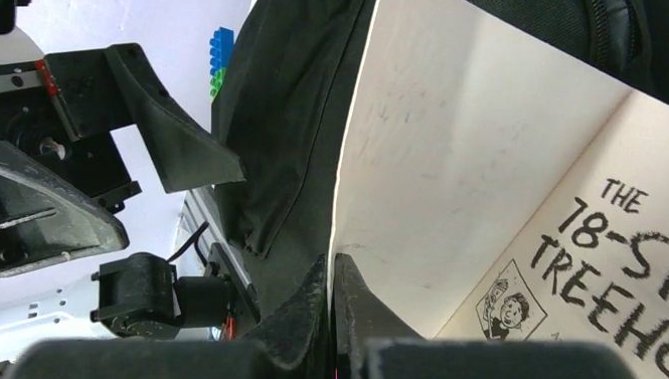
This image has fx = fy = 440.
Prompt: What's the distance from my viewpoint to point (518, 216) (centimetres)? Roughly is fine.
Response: 18

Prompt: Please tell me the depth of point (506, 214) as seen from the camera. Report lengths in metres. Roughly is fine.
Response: 0.18

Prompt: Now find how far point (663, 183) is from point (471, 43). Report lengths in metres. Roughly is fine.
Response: 0.09

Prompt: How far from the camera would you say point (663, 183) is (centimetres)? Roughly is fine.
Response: 15

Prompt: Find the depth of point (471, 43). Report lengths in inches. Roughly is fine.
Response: 6

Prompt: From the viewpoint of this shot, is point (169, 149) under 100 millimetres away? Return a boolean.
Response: false

